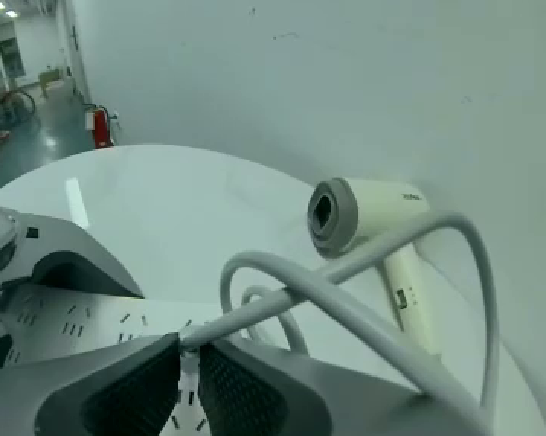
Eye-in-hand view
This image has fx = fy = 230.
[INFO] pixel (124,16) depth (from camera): 0.617 metres
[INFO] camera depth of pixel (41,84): 2.231 metres
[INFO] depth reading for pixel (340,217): 0.216 metres
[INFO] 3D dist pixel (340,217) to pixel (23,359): 0.272 metres
